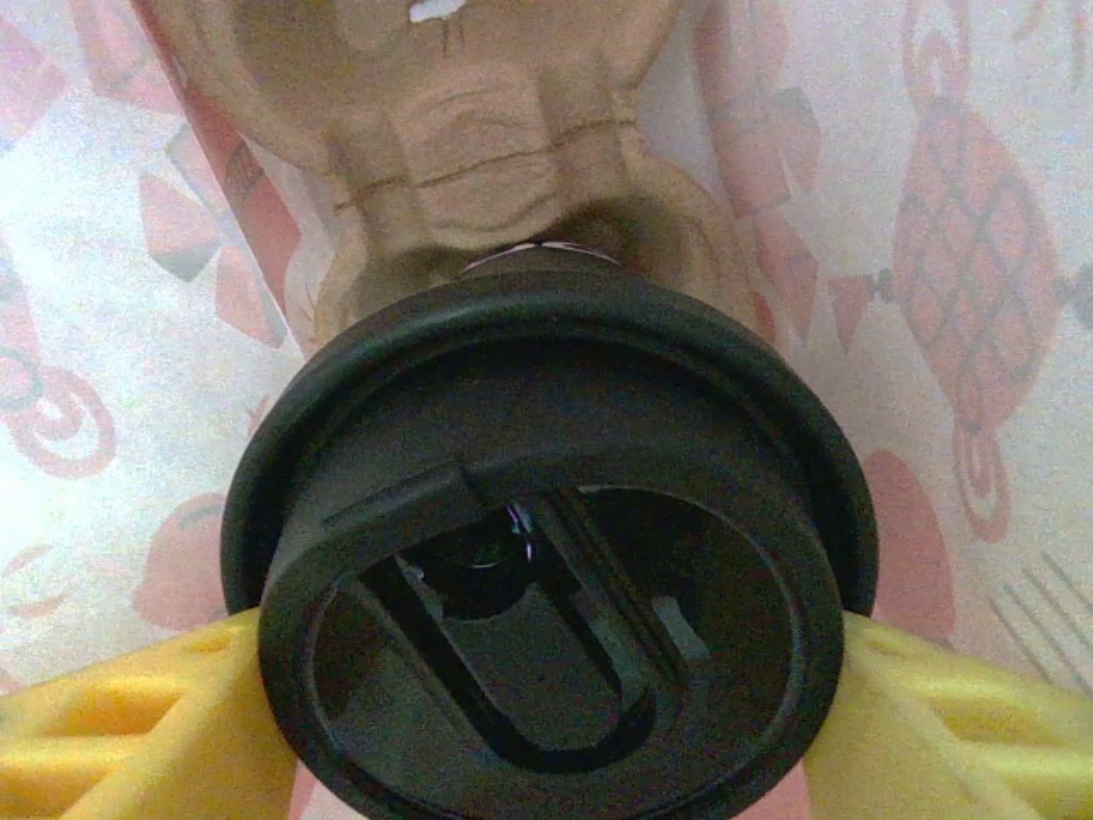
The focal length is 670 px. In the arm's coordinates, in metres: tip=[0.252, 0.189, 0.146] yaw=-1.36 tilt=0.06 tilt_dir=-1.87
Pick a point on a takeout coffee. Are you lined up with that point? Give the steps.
Takeout coffee: at (547, 566)
Where the gripper would land: (552, 650)
Error right in the image ≈ -0.001 m
Error up in the image ≈ 0.019 m
Image right, in the arm's axes = (cos(yaw), sin(yaw)) = (cos(-1.36), sin(-1.36)) = (0.209, -0.978)
Image up, in the arm's axes = (-sin(yaw), cos(yaw)) = (0.978, 0.209)
Move = error right · image right + error up · image up = -0.001 · (0.209, -0.978) + 0.019 · (0.978, 0.209) = (0.018, 0.005) m
New position = tip + move = (0.252, 0.189) + (0.018, 0.005) = (0.270, 0.194) m
Length of the move = √(0.018² + 0.005²) = 0.019 m
Lined up (within 0.02 m)? 0.019 < 0.02, so yes
